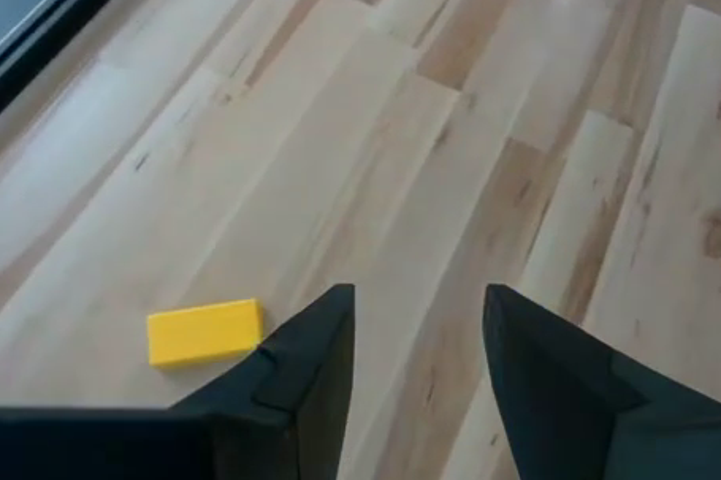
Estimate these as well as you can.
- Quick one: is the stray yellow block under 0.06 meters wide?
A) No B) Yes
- B)
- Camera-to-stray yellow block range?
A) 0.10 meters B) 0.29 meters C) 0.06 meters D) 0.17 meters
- B)
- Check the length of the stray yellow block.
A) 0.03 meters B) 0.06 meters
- B)
